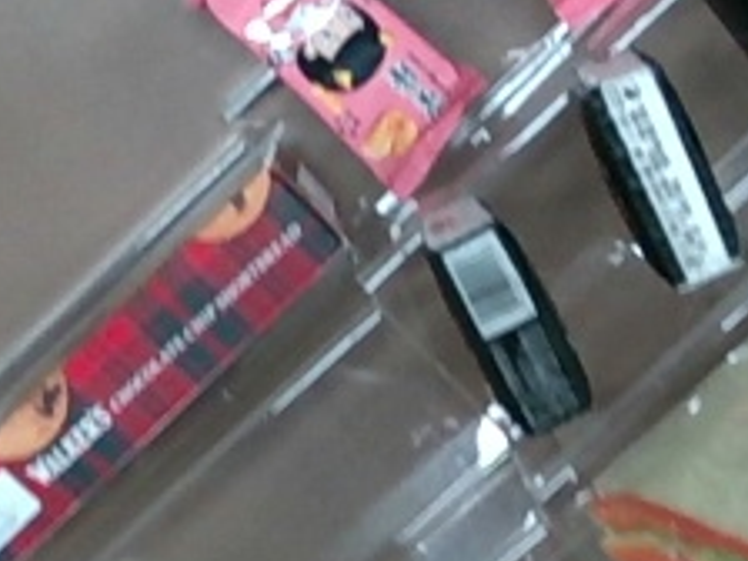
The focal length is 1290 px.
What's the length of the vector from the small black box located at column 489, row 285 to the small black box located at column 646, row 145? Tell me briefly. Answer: Straight line: 2.6 in.
